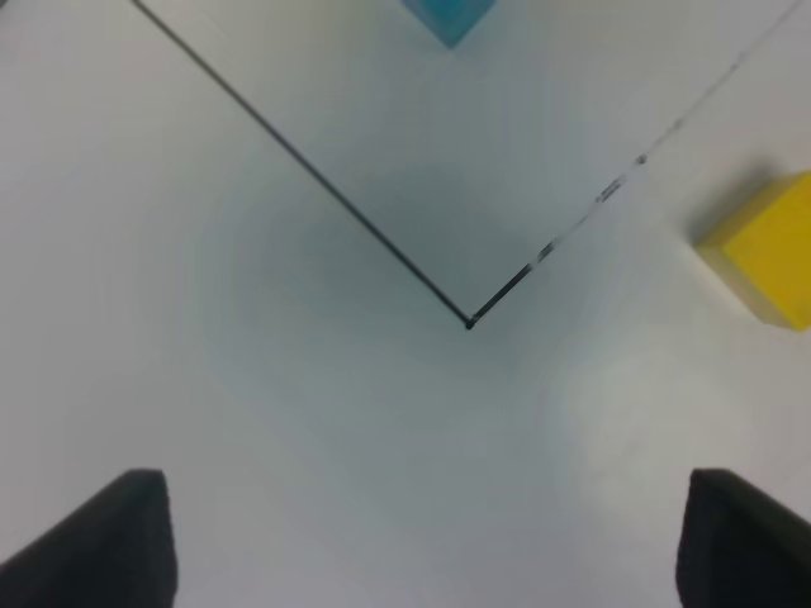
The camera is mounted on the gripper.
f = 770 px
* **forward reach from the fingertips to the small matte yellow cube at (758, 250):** 0.158 metres
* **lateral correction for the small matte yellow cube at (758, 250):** right
